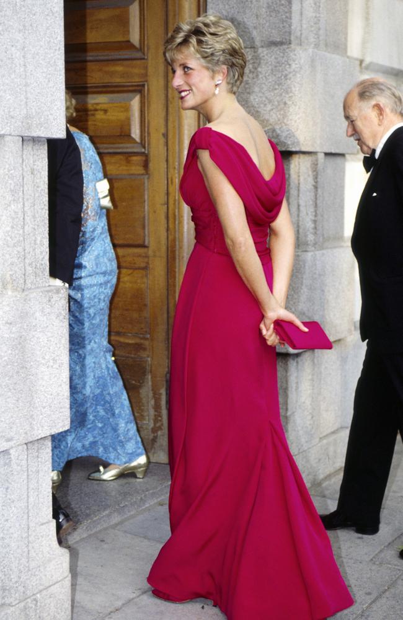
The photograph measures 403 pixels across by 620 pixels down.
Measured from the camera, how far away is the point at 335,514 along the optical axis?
4.54 meters

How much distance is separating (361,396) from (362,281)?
0.55 meters

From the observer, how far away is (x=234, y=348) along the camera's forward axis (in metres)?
3.64

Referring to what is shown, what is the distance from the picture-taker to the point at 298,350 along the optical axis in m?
5.00

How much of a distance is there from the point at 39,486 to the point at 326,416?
2.51 meters

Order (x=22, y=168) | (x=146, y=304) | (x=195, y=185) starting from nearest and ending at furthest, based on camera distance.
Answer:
1. (x=22, y=168)
2. (x=195, y=185)
3. (x=146, y=304)

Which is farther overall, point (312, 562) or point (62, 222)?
point (62, 222)

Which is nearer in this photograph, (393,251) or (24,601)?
(24,601)

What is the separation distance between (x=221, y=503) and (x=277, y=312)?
29.7 inches

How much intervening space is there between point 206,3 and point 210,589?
2957 mm

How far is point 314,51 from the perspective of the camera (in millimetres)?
4848

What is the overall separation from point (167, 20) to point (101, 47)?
423 millimetres

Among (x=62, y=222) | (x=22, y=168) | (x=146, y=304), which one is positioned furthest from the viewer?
(x=146, y=304)

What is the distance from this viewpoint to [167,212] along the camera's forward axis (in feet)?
16.8

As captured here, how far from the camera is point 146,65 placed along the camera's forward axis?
5.06 m

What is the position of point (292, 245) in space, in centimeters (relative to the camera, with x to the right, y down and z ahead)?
(37, -26, 388)

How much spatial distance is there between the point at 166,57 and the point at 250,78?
125cm

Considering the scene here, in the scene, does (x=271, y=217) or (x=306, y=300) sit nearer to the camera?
(x=271, y=217)

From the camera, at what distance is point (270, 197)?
11.9 ft

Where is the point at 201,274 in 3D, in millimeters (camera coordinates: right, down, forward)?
(1, -137, 3709)

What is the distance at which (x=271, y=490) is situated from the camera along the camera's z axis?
3535 millimetres

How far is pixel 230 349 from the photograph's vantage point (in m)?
3.64

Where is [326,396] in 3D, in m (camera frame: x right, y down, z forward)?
(0.69, 0.48, 5.36)
